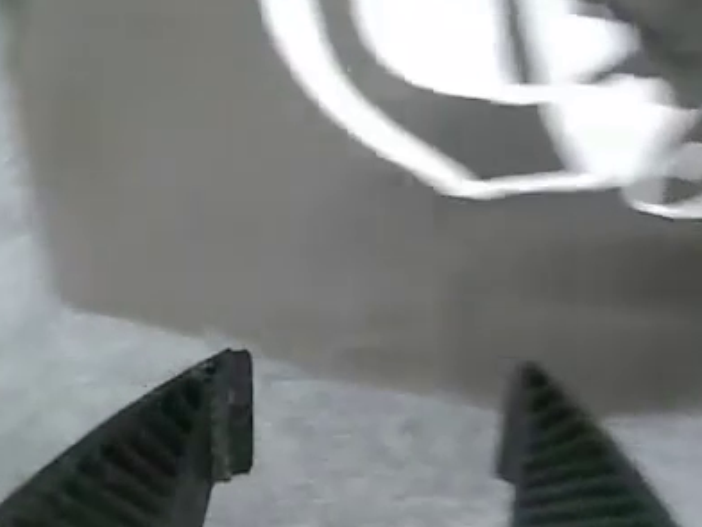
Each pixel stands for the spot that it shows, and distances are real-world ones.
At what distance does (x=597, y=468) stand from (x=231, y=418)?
0.170 feet

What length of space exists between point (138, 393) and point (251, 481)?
4.6cm

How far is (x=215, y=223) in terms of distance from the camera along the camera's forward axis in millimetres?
214

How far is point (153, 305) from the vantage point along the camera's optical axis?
224mm

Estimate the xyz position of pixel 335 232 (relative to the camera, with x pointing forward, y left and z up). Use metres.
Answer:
(0.217, 0.004, 0.008)

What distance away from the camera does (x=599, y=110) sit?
0.203m

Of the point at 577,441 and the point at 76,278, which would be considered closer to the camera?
the point at 577,441

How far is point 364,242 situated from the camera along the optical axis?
21.8 cm

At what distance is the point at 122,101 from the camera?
0.651ft

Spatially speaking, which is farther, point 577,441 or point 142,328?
point 142,328

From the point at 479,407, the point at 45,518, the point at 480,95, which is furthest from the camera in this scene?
the point at 479,407

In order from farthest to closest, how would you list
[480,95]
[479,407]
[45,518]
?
[479,407] → [480,95] → [45,518]

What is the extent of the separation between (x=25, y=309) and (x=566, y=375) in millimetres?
152

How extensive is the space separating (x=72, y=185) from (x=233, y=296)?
52 millimetres

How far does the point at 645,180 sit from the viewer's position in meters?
0.204

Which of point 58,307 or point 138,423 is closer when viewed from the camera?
point 138,423

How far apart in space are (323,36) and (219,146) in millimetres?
38

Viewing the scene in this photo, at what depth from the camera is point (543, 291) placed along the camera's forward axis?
0.711 feet

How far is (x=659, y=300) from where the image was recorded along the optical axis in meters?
0.217

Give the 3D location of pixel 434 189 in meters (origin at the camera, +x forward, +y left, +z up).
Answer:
(0.212, -0.022, 0.019)

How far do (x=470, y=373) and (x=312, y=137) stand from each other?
0.083 m

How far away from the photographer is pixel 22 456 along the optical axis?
0.245m

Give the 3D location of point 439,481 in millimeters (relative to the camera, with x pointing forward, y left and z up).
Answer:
(255, -27, -68)
